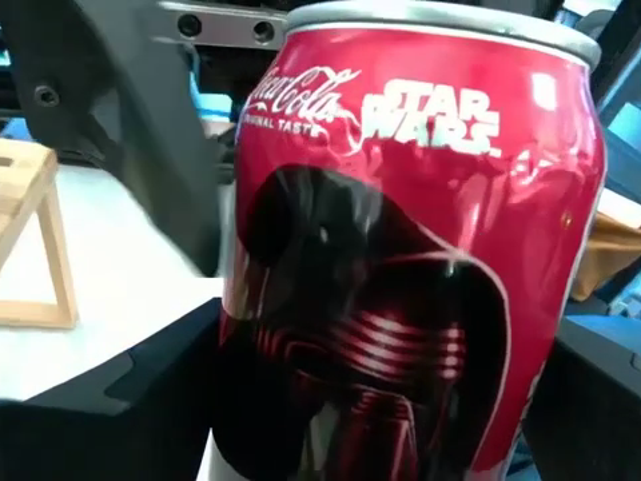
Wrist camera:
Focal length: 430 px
I'd like the distance from the camera to the spot at pixel (285, 209). In m, please. No need to be exact. Leave out the unit.
Answer: 0.07
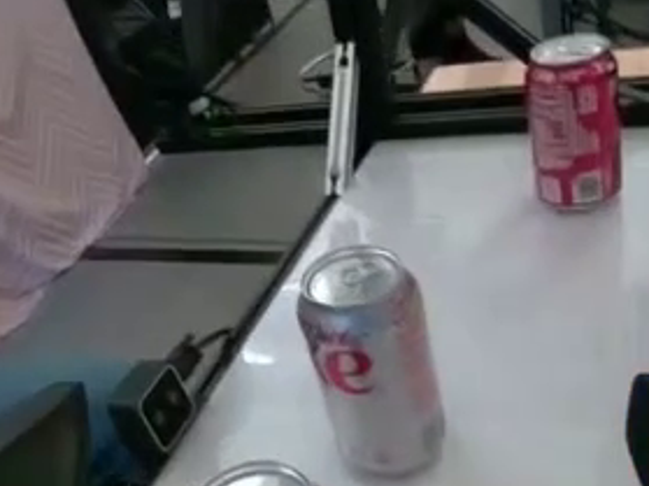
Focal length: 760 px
I'd like the distance from the camera to the spot at pixel (412, 396). In m, please. No need to be exact. Leave out the unit.
Answer: 0.40
